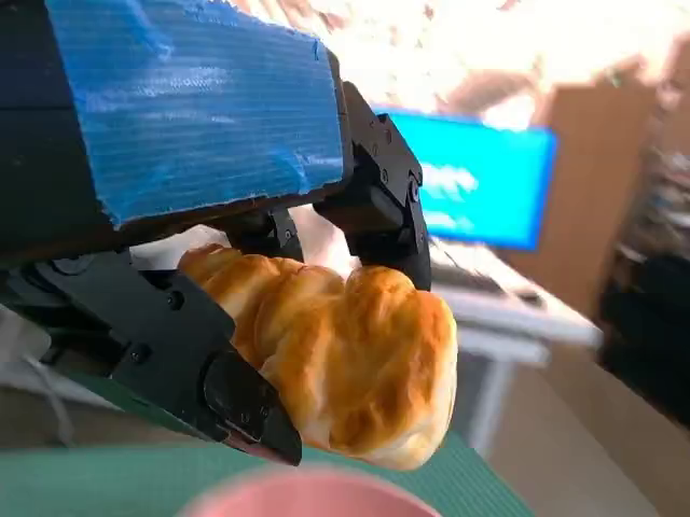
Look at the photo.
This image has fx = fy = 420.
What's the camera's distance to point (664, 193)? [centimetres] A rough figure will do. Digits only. 294
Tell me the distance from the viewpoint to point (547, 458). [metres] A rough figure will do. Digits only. 1.80
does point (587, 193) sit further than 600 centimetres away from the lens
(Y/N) N.
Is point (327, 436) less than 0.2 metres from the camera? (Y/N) Y.
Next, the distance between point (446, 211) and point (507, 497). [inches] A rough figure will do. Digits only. 34
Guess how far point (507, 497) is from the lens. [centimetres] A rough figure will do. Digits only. 45
